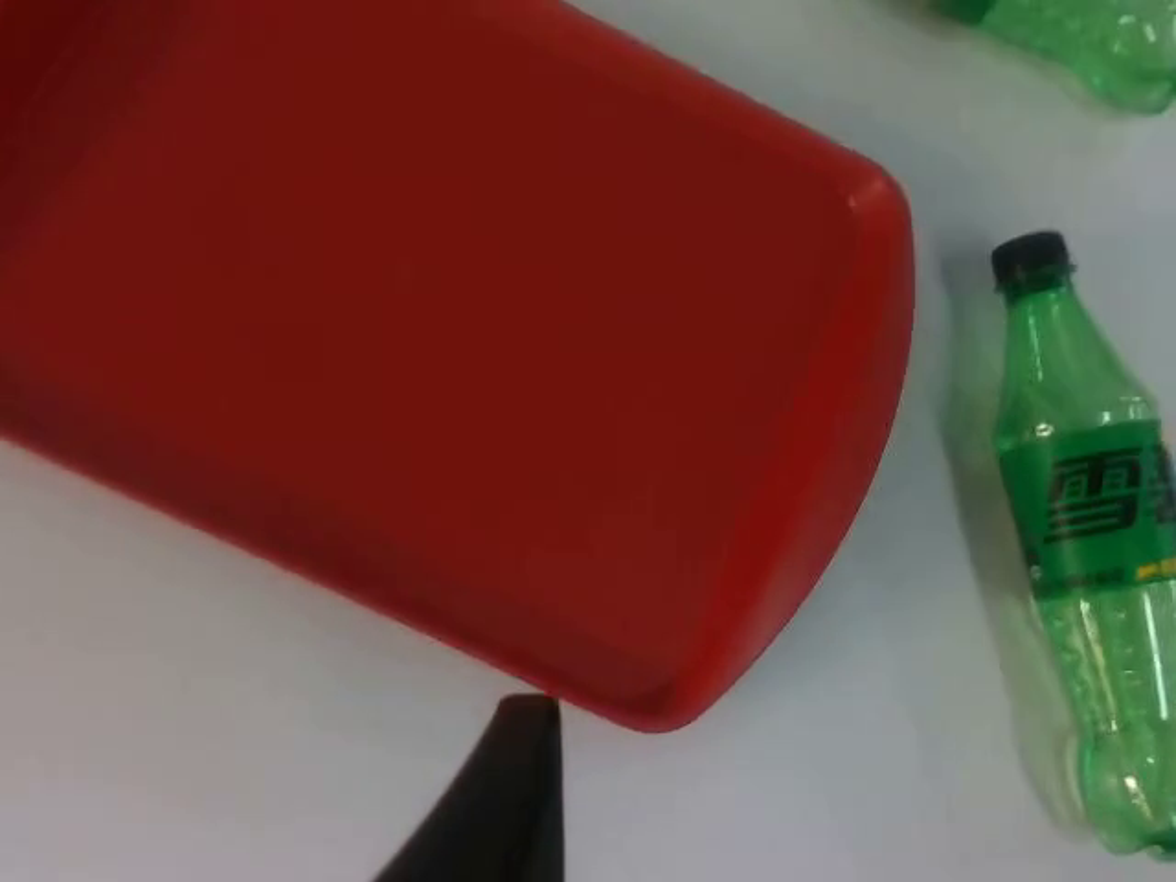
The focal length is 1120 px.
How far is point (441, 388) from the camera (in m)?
0.433
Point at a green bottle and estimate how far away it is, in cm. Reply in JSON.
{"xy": [1079, 445], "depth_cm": 42.0}
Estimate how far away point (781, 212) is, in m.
0.473
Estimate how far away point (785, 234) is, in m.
0.471
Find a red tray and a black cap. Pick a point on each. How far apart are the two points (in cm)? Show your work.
Red tray: pixel (447, 302), depth: about 44.1 cm
Black cap: pixel (1031, 261), depth: about 44.9 cm
Offset in the image plane: about 23.1 cm
Depth offset = 44.9 - 44.1 = 0.8 cm
Distance = sqrt(offset in the image plane^2 + depth offset^2) = sqrt(23.1^2 + 0.8^2) = 23.1 cm
